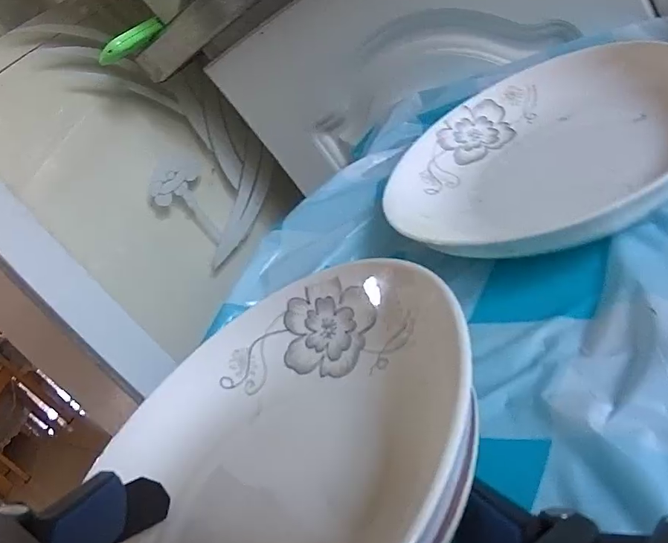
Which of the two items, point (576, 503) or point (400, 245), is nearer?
point (576, 503)

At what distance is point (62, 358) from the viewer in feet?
1.631

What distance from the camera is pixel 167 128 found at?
0.557 metres

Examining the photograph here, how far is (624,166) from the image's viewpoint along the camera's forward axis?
0.720 feet

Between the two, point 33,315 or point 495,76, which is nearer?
point 495,76

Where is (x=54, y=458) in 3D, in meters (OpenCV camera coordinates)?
(-1.210, 0.787, 2.086)

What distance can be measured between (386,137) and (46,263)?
0.291m

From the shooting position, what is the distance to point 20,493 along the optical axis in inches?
73.13

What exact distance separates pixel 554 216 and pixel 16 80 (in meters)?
0.482

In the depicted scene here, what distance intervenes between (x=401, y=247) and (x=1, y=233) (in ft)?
1.076

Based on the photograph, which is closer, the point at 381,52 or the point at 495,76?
the point at 495,76

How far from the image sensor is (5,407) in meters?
2.129

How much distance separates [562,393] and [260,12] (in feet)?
1.275

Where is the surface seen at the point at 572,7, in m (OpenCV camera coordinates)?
(0.159, -0.180, 0.316)

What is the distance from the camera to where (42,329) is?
464 mm

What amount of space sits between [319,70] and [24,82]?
281mm

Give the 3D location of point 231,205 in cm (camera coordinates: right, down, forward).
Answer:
(-11.1, -7.4, 60.2)

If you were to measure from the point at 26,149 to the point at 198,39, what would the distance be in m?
0.187

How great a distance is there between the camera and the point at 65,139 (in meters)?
0.479

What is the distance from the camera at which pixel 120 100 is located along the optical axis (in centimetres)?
52.5

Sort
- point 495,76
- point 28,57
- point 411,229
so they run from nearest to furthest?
point 411,229, point 495,76, point 28,57

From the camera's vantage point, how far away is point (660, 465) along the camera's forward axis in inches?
4.61

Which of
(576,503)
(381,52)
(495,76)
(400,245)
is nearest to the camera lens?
(576,503)
